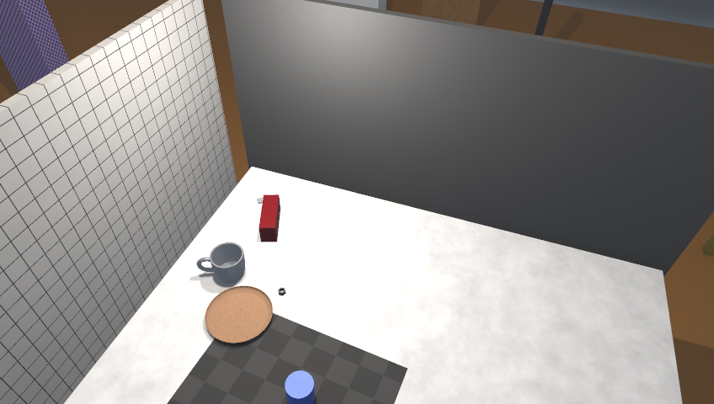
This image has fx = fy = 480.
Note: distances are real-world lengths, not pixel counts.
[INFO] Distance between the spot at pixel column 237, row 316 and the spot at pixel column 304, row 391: 26.5 centimeters
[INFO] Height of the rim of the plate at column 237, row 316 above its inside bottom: 1.0 centimeters
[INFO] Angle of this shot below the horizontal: 44°
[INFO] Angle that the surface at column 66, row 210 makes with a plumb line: 0°
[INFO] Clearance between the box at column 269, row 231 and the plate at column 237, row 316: 15.0 centimeters
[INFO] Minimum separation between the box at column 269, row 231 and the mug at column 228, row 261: 7.8 centimeters
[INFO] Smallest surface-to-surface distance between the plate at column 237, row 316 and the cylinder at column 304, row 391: 13.8 centimeters
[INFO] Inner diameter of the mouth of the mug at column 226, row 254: 7.1 centimeters
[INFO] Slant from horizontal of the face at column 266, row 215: 0°
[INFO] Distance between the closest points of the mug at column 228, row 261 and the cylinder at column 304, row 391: 29.9 centimeters
